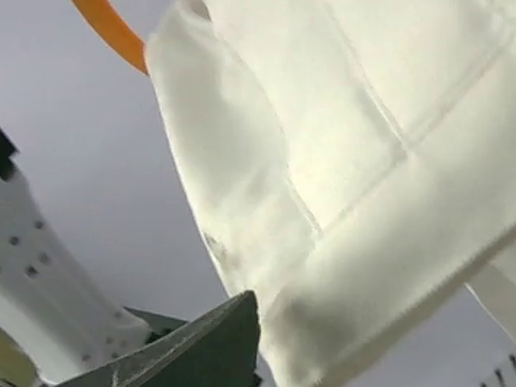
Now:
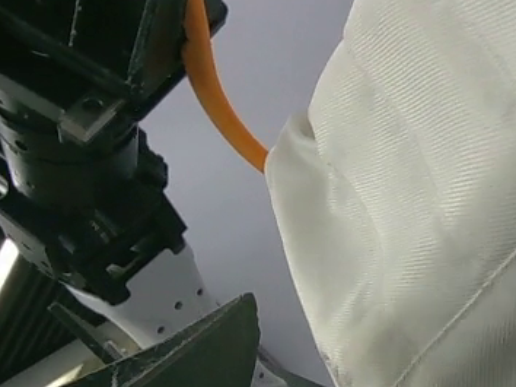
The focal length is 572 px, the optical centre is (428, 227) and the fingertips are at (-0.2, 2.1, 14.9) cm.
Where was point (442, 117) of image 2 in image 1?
out of view
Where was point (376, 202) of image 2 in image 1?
[280, 79]
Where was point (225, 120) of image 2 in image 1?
[92, 4]
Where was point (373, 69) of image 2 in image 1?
out of view
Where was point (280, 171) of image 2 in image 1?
[168, 52]
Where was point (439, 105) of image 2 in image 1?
out of view
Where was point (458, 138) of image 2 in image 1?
[380, 4]
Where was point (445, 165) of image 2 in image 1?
[363, 34]
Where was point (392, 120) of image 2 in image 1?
out of view
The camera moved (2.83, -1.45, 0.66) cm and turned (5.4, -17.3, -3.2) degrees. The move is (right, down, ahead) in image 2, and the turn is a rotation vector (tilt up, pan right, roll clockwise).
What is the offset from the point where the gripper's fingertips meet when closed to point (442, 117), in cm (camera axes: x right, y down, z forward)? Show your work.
Same point in image 1: out of view, so can't triangulate
Depth ≈ 13.6 cm
Right of the camera = (x - centre x) × depth / focal length = (442 - 428) × 13.6 / 572 = 0.3 cm
Down from the camera = (y - centre y) × depth / focal length = (117 - 227) × 13.6 / 572 = -2.6 cm
Offset = (right, down, depth) - fingertips = (0.3, -2.6, 13.6) - (-0.2, 2.1, 14.9) = (0.5, -4.7, -1.3) cm
Between the fingers? no
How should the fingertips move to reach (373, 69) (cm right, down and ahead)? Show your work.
Same point in image 1: out of view, so can't triangulate
Depth ≈ 15.4 cm
Right of the camera = (x - centre x) × depth / focal length = (373 - 428) × 15.4 / 572 = -1.5 cm
Down from the camera = (y - centre y) × depth / focal length = (69 - 227) × 15.4 / 572 = -4.3 cm
Offset = (right, down, depth) - fingertips = (-1.5, -4.3, 15.4) - (-0.2, 2.1, 14.9) = (-1.3, -6.4, 0.5) cm
Between the fingers? no
